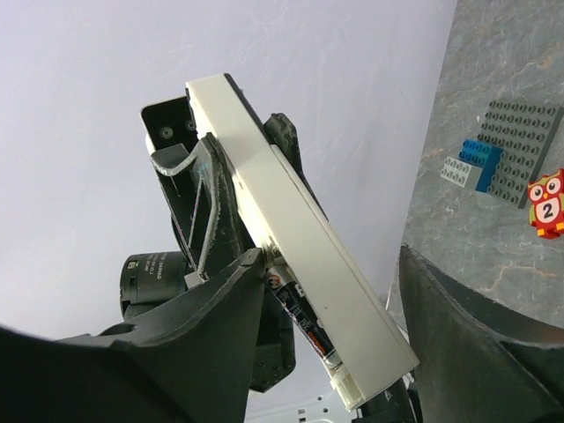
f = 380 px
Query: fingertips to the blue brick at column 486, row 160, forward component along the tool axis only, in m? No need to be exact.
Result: roughly 0.30 m
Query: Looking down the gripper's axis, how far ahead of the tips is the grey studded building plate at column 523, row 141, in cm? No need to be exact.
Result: roughly 29 cm
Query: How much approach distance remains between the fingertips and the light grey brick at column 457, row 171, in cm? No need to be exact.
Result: roughly 30 cm
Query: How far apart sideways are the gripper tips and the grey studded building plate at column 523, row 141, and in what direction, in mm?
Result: right by 241 mm
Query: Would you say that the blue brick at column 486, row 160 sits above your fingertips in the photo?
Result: yes
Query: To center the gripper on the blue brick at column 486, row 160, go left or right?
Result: right
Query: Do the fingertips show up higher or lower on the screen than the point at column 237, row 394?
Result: higher
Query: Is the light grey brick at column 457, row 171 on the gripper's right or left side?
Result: right
